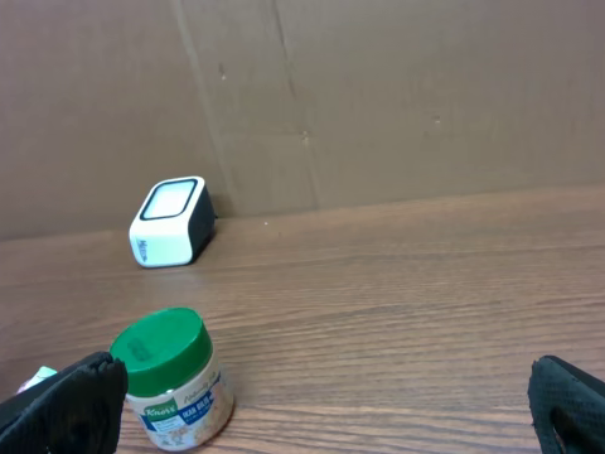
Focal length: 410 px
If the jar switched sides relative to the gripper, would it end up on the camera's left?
no
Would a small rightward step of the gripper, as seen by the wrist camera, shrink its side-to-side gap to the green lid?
no
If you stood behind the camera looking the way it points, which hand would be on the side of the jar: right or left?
left
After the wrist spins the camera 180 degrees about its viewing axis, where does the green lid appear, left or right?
right
